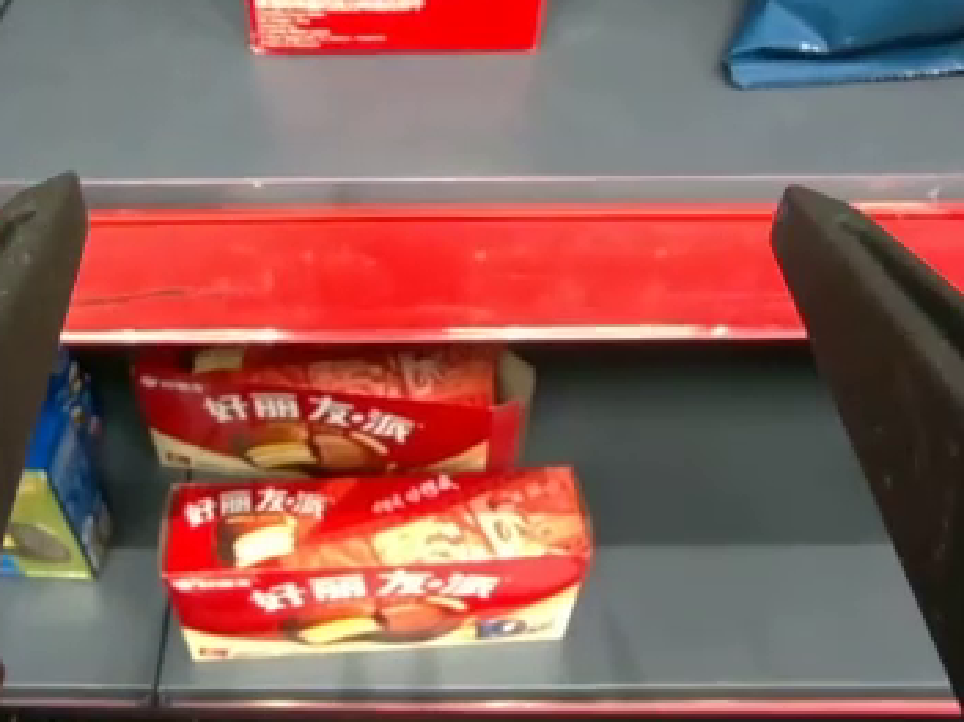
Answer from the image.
How long do you think the red box seen at (366,564) is, in millimeters? Just the number.
239
